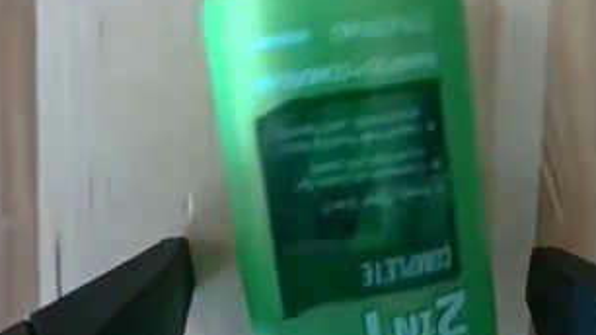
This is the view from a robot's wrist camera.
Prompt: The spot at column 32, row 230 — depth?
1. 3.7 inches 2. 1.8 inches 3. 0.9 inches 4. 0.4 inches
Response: 1

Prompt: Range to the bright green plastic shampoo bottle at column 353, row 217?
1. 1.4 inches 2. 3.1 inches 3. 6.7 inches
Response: 2

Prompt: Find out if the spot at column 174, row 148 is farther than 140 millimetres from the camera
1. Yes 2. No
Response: 2

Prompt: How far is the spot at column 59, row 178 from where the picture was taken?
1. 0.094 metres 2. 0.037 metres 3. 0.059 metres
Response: 1

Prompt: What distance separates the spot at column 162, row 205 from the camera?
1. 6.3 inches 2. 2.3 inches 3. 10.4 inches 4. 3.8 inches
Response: 4

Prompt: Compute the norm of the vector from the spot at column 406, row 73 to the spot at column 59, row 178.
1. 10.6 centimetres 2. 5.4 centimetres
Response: 2

